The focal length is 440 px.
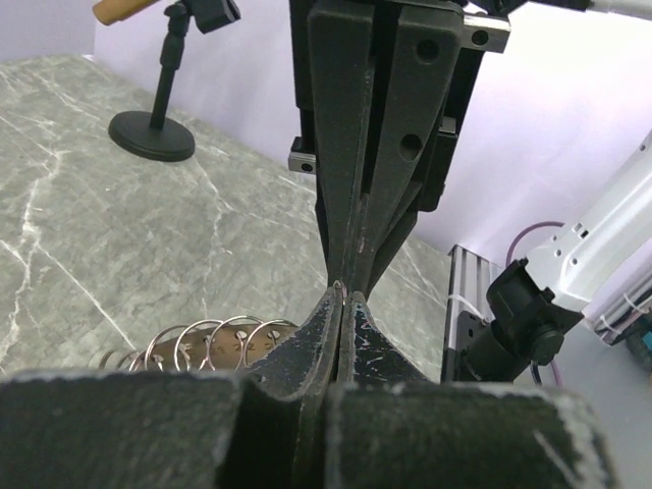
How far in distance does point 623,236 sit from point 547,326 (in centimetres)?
11.1

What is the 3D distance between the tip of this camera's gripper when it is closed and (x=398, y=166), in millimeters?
52

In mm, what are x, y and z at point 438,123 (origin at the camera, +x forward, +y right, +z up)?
(171, 45, 48)

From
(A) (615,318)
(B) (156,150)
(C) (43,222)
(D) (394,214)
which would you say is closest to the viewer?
(D) (394,214)

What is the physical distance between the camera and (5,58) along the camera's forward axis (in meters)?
0.648

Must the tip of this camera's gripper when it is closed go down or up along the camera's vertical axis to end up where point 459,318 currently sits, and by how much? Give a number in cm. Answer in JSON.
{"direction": "down", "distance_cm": 8.2}

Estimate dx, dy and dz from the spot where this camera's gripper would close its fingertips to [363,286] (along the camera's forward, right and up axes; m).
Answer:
(0.020, 0.007, 0.002)

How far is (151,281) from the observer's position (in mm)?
438

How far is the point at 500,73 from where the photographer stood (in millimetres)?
616

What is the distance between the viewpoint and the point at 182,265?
0.472m

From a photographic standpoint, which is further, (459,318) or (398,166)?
(459,318)

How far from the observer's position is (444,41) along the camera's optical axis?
139mm

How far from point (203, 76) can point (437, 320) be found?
547 millimetres

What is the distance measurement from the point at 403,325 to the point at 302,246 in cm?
16.6

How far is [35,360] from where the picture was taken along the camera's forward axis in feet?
1.111

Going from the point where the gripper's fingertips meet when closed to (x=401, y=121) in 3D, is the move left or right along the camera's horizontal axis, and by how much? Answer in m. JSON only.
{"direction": "right", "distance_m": 0.020}

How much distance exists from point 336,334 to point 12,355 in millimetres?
332

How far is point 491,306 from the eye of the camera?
464 millimetres

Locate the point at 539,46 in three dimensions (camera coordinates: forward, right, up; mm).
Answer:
(586, 297, 276)

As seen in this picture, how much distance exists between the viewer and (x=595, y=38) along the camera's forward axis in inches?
22.12

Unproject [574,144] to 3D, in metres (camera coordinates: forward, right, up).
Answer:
(0.630, 0.374, 0.152)

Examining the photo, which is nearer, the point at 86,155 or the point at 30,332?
the point at 30,332

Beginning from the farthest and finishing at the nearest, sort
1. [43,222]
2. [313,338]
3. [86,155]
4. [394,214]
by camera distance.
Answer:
[86,155] → [43,222] → [394,214] → [313,338]

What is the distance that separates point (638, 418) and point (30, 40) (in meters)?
1.018

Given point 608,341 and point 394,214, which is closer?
point 394,214

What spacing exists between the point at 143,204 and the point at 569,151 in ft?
1.961

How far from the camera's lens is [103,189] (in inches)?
20.26
